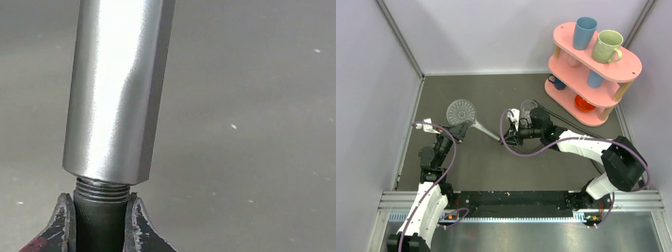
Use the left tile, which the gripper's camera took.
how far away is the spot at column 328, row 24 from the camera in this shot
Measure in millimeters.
Looking through the camera, the spot at column 328, row 24 is about 364 mm away.

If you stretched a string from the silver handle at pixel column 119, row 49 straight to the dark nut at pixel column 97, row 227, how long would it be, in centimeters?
The 3D distance between the silver handle at pixel column 119, row 49 and the dark nut at pixel column 97, row 227 comes to 6.1 cm.

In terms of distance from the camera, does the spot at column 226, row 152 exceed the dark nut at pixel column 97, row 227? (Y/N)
Y.

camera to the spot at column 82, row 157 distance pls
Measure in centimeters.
Along the camera's viewing axis, the spot at column 82, row 157 is 12.4 cm out.

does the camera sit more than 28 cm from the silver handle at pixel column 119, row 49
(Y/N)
N.

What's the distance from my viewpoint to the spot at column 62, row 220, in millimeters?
The spot at column 62, row 220 appears at a camera distance of 110 mm.

